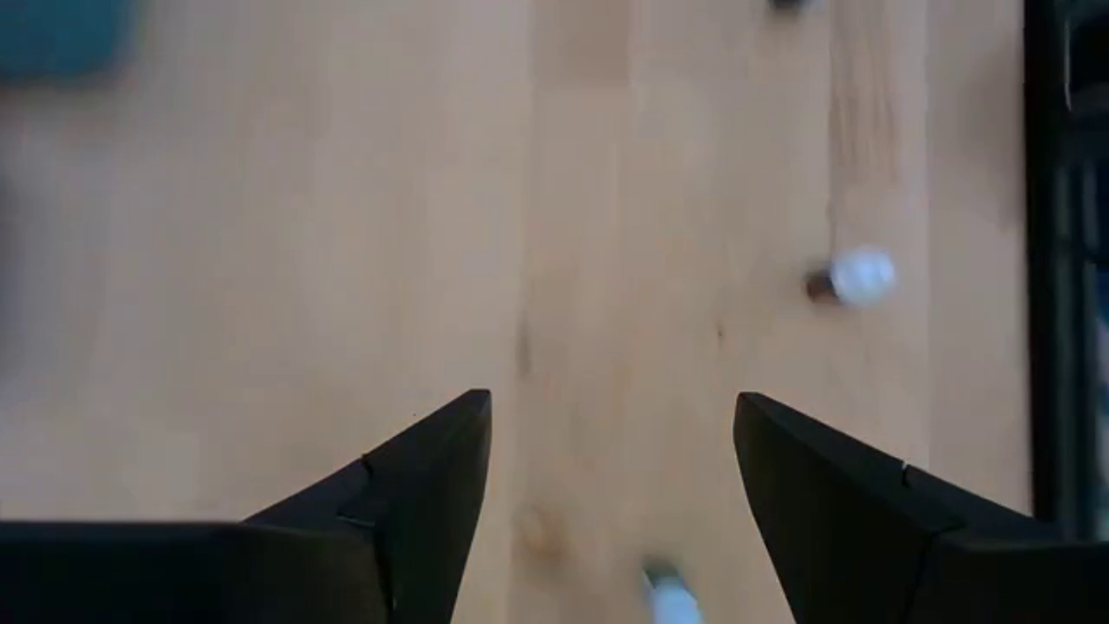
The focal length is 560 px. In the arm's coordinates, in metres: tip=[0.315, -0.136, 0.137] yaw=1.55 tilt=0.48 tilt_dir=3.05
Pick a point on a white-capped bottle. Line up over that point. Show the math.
White-capped bottle: pixel (666, 598)
Where the gripper would land: (572, 400)
Gap right in the image ≈ 0.035 m
Gap up in the image ≈ -0.076 m
Image right, in the arm's axes = (cos(yaw), sin(yaw)) = (cos(1.55), sin(1.55)) = (0.021, 1.000)
Image up, in the arm's axes = (-sin(yaw), cos(yaw)) = (-1.000, 0.021)
Move = gap right × image right + gap up × image up = 0.035 × (0.021, 1.000) + (-0.076) × (-1.000, 0.021) = (0.077, 0.033) m
Target = tip + move = (0.315, -0.136) + (0.077, 0.033) = (0.392, -0.103) m
Length of the move = √(0.077² + 0.033²) = 0.084 m
Lined up to begin with (within 0.02 m)? 0.084 ≥ 0.02, so no
